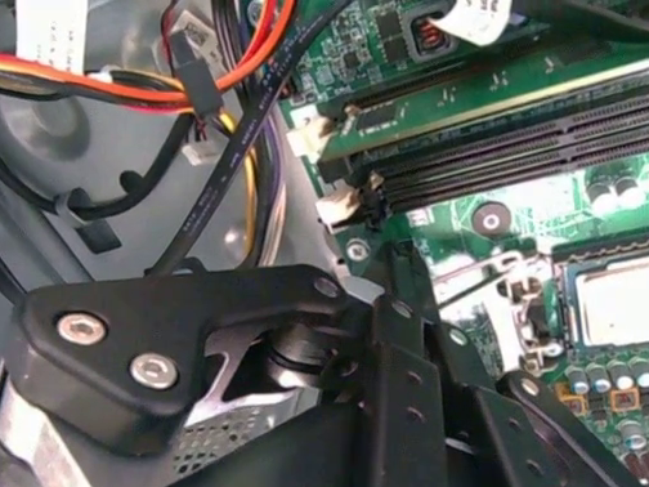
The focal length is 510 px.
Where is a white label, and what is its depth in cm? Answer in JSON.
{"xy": [50, 25], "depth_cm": 10.1}
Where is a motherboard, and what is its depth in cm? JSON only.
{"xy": [577, 181], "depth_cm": 14.7}
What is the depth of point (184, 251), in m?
0.16
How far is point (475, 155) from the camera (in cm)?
14.1
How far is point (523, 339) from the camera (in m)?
0.18
